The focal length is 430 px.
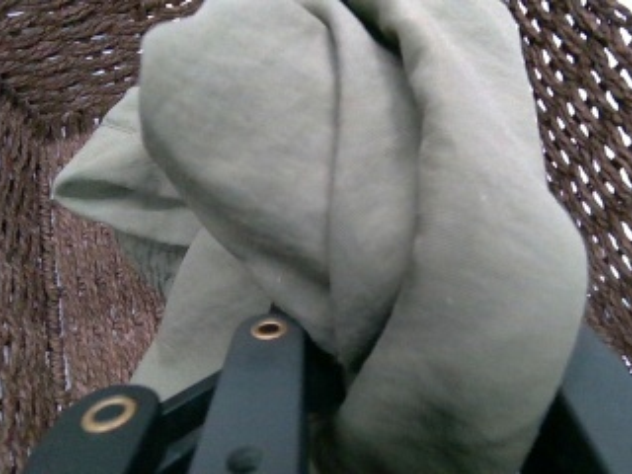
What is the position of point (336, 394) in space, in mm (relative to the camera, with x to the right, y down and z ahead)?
(4, 28, 77)

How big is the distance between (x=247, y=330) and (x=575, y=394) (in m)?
0.053

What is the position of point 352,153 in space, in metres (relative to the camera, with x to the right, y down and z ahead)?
(0.006, -0.015, 0.074)

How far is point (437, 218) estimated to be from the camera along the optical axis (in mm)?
64

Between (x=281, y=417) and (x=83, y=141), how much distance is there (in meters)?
0.246

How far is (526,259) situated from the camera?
0.060m

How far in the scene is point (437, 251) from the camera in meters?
0.063

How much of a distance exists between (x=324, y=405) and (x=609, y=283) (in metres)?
0.164

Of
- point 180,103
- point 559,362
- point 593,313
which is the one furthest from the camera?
point 593,313

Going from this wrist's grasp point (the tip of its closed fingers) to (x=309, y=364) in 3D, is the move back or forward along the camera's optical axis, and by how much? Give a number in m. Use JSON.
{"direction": "back", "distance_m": 0.037}

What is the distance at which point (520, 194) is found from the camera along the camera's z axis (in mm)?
62

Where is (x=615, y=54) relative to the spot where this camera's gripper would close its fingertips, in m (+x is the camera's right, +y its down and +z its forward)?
(0.089, -0.072, 0.033)

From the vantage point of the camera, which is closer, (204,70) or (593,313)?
(204,70)

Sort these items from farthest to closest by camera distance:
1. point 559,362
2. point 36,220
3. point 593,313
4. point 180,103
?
point 36,220 > point 593,313 > point 180,103 > point 559,362

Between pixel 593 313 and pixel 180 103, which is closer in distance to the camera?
pixel 180 103

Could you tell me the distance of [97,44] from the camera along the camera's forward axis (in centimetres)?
21.9

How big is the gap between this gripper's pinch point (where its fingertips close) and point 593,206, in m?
0.123

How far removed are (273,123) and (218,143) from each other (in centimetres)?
1.1

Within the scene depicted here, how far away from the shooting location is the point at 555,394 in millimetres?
60

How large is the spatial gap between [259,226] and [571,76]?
160mm

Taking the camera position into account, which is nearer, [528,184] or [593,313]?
[528,184]

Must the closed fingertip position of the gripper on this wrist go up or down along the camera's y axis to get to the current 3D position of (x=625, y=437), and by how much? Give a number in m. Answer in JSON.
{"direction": "down", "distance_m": 0.019}

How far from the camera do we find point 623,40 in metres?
0.140

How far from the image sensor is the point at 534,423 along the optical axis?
0.060 meters

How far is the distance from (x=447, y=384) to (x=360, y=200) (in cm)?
3.2

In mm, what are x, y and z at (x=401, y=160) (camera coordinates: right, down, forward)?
(14, -13, 71)

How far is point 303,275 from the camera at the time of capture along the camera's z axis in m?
0.079
